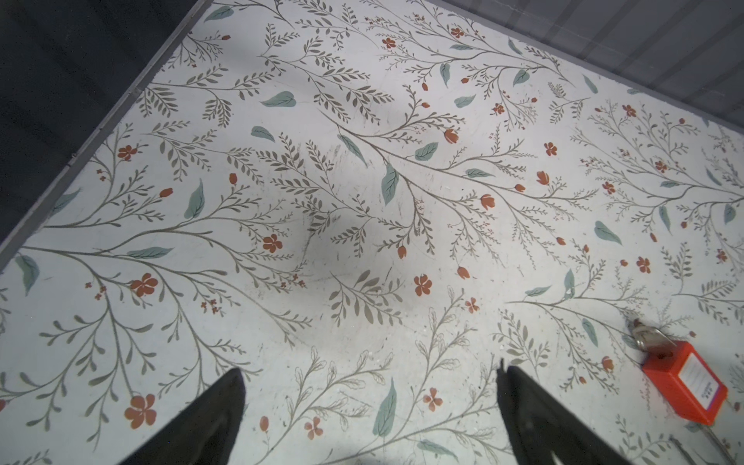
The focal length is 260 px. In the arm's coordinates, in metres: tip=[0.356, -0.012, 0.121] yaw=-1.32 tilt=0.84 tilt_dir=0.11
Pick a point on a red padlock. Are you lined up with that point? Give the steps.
Red padlock: pixel (675, 369)
Spot straight below the gripper: (347, 361)
Error right in the picture ~ 0.266 m
Error up in the picture ~ -0.009 m
Picture right, in the arm's axes = (cos(yaw), sin(yaw)) = (cos(-1.32), sin(-1.32)) = (0.248, -0.969)
Picture up, in the arm's axes = (-sin(yaw), cos(yaw)) = (0.969, 0.248)
Move = error right * picture right + error up * picture up = 0.266 * (0.248, -0.969) + (-0.009) * (0.969, 0.248) = (0.057, -0.260) m
New position = tip + move = (0.356, -0.012) + (0.057, -0.260) = (0.413, -0.272) m
Distance to move = sqrt(0.057**2 + (-0.260)**2) = 0.266 m
Lined up (within 0.02 m)? 0.266 >= 0.02, so no
